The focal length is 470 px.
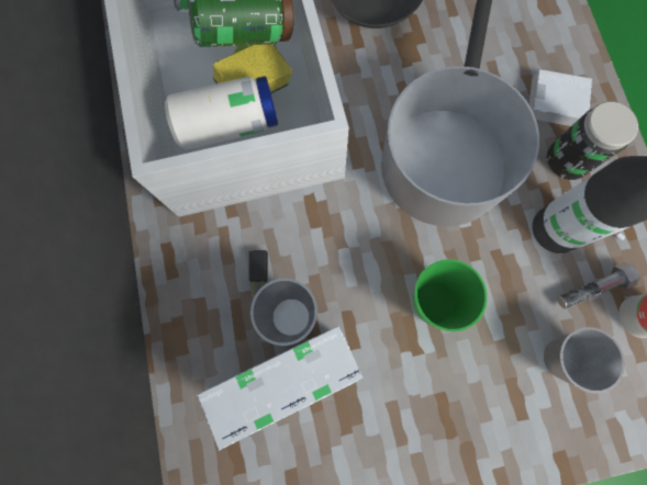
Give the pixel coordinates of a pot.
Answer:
(459,136)

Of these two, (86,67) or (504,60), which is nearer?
(86,67)

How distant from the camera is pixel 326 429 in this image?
2.106 ft

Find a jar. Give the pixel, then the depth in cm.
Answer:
[221,112], 57.2 cm

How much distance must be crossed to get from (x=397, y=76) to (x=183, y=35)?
361mm

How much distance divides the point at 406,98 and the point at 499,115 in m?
0.15

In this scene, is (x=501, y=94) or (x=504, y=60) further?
(x=504, y=60)

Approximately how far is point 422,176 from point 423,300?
0.627 ft

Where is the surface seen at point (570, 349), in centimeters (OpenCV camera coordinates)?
(35.0, 15.1, 65.6)

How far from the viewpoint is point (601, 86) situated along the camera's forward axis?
2.465 ft

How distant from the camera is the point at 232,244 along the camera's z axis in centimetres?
70.2

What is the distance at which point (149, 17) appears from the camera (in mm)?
783

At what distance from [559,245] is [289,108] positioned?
0.46 metres

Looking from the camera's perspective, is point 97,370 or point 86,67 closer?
point 97,370

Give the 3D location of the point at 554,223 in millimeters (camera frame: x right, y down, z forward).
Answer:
(316, -26, 633)

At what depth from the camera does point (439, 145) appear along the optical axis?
0.73 metres

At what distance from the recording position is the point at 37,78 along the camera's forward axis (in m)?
0.53

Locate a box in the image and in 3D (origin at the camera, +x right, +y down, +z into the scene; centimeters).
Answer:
(559, 97), at (36.7, -22.7, 71.8)

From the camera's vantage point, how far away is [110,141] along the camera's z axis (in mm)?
705

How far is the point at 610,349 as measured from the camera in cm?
60.0
